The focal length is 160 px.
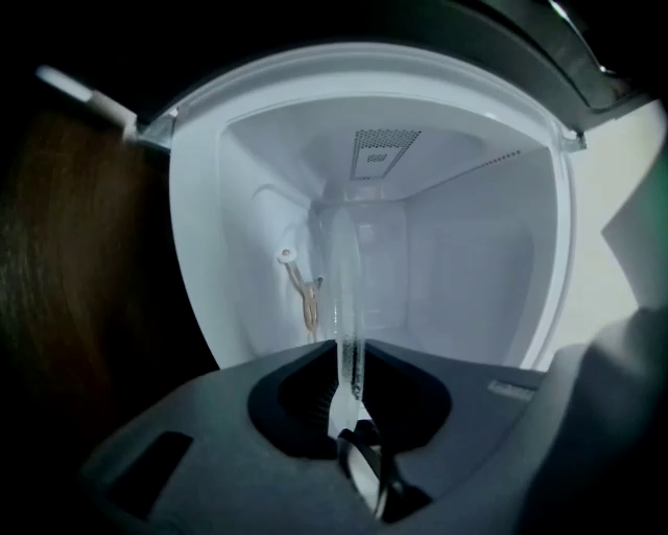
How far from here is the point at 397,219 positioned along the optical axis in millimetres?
301

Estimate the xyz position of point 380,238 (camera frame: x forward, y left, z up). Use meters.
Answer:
(0.309, -0.086, 0.055)

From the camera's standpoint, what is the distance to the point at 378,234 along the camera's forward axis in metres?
0.307

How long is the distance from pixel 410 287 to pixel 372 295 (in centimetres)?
8.9

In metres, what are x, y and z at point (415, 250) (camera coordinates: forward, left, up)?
(0.304, -0.161, 0.032)

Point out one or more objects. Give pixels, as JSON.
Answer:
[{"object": "glass plate", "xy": [341, 304]}]

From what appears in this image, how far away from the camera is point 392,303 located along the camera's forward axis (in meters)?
0.338

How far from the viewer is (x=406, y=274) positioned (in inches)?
12.80

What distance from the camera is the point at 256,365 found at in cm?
6.5

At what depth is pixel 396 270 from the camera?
1.058 ft

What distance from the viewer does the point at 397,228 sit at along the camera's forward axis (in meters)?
0.305

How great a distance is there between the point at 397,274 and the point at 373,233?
102 millimetres

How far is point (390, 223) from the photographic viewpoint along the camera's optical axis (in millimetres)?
302
